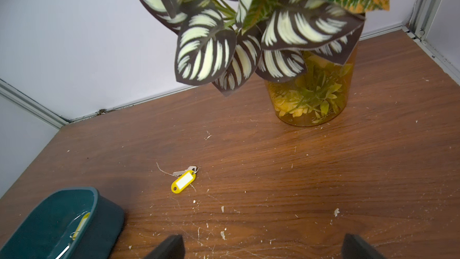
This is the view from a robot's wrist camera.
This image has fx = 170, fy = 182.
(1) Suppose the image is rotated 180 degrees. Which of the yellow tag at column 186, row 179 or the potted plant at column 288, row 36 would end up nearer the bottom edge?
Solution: The potted plant
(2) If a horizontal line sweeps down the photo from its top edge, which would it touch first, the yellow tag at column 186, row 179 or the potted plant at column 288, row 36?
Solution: The potted plant
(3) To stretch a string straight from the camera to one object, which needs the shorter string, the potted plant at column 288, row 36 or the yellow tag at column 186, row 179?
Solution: The potted plant
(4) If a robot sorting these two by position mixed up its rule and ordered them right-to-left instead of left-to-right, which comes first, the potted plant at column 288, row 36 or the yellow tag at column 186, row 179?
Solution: The potted plant
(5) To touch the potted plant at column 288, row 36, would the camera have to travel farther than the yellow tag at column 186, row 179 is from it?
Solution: No
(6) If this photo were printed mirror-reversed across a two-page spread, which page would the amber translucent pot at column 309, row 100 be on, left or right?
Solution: Left
